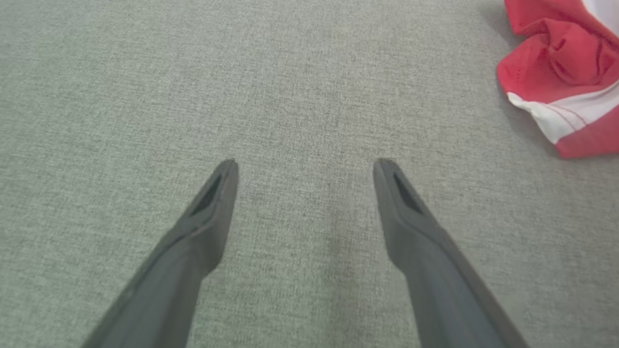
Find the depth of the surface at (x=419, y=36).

About 22.5 cm.

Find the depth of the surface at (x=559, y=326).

About 13.4 cm.

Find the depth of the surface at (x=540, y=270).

About 14.4 cm.

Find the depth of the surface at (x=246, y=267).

About 13.5 cm.

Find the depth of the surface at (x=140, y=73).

About 18.0 cm.

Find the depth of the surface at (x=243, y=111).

About 17.2 cm.

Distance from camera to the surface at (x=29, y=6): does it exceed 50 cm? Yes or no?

No.

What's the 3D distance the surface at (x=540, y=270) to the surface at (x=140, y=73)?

About 21.9 cm.

